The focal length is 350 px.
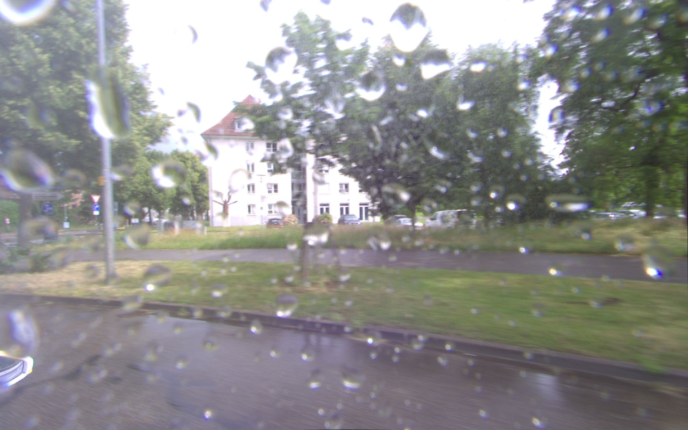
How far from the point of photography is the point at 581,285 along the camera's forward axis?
6.87m

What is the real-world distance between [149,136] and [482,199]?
16.4 metres

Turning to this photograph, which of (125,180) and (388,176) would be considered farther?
(125,180)

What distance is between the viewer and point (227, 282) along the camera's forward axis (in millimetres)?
7600

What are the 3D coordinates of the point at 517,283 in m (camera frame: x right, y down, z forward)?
(3.55, 1.23, 7.22)

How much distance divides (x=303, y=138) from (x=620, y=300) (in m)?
6.23

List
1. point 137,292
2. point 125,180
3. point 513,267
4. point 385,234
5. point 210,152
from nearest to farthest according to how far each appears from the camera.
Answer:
point 137,292 < point 513,267 < point 385,234 < point 125,180 < point 210,152

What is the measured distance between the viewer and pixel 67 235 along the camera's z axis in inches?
798

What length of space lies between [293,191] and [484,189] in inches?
1347

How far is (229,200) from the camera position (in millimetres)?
44119

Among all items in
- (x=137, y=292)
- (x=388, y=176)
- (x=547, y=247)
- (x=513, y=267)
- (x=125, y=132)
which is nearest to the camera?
(x=137, y=292)

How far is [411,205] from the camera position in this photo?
1749 cm

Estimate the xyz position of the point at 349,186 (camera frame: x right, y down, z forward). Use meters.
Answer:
(0.77, -4.87, 50.55)

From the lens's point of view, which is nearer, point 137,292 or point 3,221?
point 137,292

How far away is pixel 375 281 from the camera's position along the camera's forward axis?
764 cm

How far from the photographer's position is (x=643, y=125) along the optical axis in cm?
1418

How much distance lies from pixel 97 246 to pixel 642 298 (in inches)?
841

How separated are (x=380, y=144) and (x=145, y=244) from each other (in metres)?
12.6

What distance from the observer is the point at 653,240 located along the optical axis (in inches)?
446

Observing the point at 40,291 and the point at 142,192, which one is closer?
the point at 40,291

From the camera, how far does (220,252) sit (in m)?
14.3

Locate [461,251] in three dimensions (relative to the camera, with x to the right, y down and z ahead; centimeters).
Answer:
(413, 101, 1243)

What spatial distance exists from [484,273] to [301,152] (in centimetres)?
503
